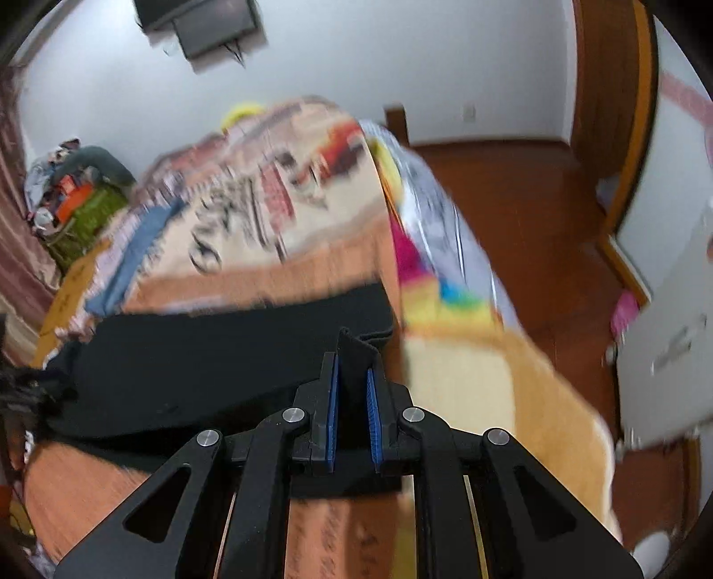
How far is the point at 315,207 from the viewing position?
0.355 meters

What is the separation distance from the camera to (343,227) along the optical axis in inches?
12.54

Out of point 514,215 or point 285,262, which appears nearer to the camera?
point 285,262

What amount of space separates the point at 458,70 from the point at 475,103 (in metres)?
0.244

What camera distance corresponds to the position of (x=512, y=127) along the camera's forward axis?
4.288ft

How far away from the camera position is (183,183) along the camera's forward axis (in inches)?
23.11

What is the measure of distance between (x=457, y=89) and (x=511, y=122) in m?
0.470

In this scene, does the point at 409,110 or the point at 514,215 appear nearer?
the point at 514,215

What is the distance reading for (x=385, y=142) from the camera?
384 mm

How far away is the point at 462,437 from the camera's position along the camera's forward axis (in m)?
0.069

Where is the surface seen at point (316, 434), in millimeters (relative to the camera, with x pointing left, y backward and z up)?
(9, -70, -39)

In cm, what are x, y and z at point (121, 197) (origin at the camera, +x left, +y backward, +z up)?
(148.5, -127.5, 64.3)

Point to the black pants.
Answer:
[223, 355]

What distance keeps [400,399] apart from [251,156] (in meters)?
0.615

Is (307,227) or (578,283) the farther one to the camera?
(578,283)

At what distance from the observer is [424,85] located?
112.6cm

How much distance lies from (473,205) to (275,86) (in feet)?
3.737

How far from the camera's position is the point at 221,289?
12.60 inches
